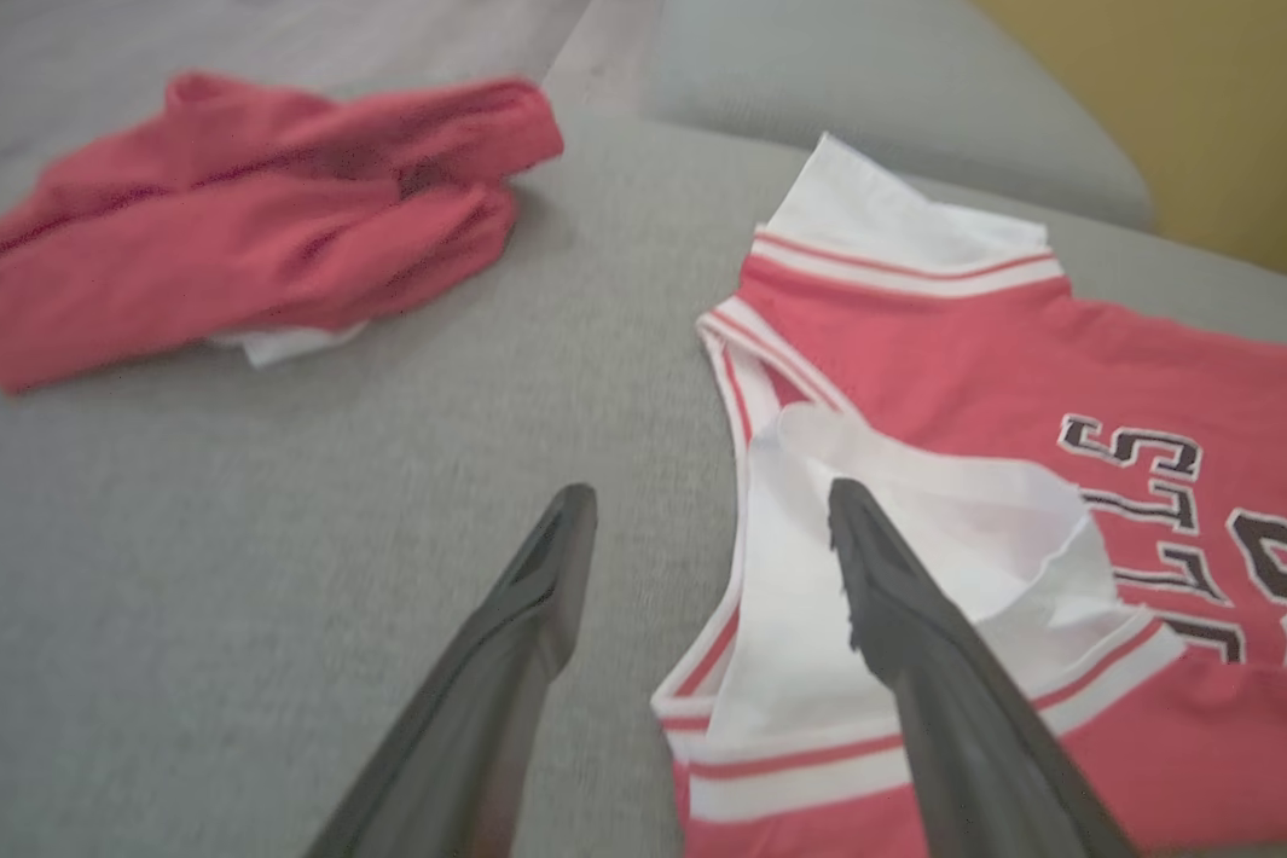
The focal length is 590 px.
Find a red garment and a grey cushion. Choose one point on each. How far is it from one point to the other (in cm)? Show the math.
Red garment: pixel (277, 209), depth ≈ 18.1 cm
Grey cushion: pixel (879, 64), depth ≈ 60.8 cm
Offset across the image ≈ 45.3 cm
Depth offset = 60.8 - 18.1 = 42.7 cm
Straight-line distance = sqrt(offset across the image^2 + depth offset^2) = sqrt(45.3^2 + 42.7^2) = 62.3 cm
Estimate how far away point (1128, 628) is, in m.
0.172
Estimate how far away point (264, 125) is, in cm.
17.7
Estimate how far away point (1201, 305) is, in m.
0.354
